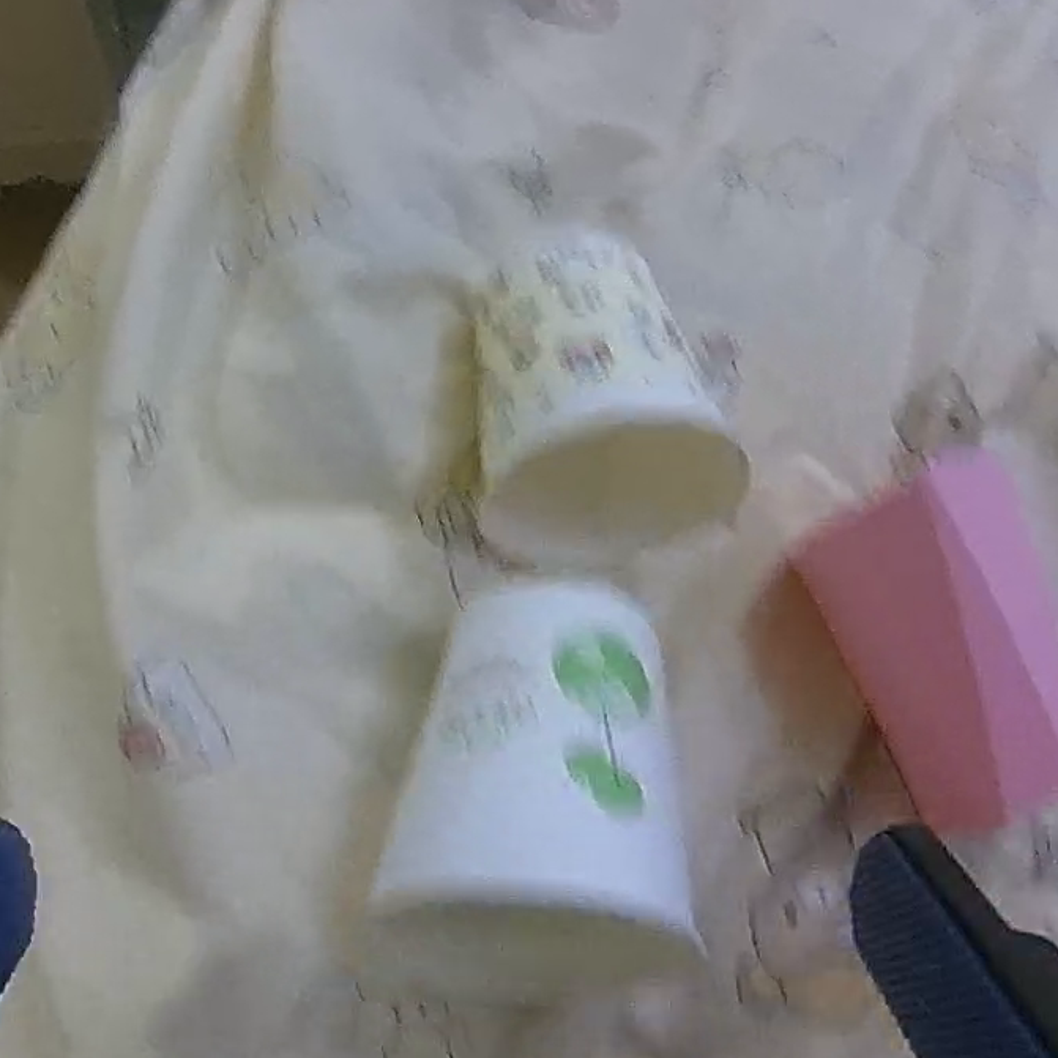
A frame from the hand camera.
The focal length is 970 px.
Q1. the cup at pixel <533, 858> broader than 7 centimetres
(yes/no)
A1. No.

